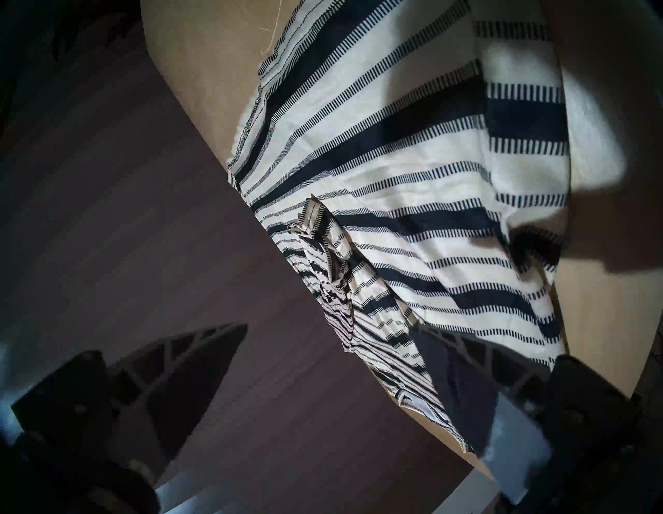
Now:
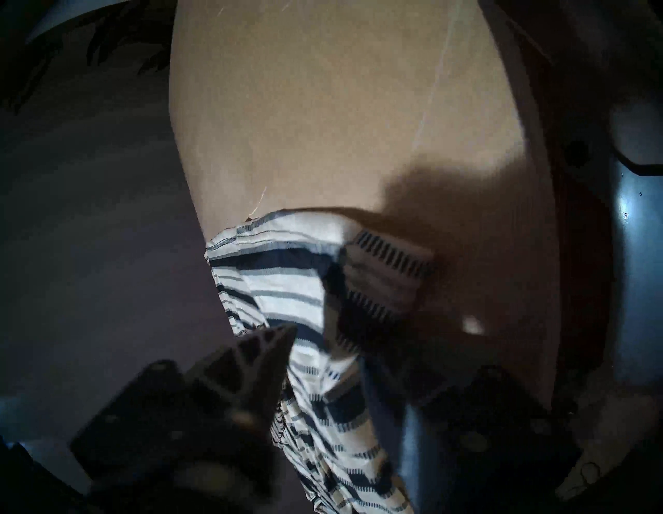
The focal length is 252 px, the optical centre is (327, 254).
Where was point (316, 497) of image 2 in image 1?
[398, 390]
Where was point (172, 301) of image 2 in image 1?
[213, 252]
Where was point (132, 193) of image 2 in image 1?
[139, 160]
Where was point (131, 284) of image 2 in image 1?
[169, 247]
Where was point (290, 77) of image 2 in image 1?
out of view
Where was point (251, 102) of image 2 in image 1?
out of view
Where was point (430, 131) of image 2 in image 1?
out of view
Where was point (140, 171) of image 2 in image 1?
[140, 136]
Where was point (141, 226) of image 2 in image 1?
[160, 188]
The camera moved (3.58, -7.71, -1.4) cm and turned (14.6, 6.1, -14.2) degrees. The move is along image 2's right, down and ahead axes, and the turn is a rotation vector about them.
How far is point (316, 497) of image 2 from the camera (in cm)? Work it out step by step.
Match in image 1: (398, 390)
Lens distortion: too large to triangulate
Depth ~ 47.3 cm
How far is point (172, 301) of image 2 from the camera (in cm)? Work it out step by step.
Match in image 1: (213, 252)
Lens distortion: too large to triangulate
Depth ~ 94.5 cm
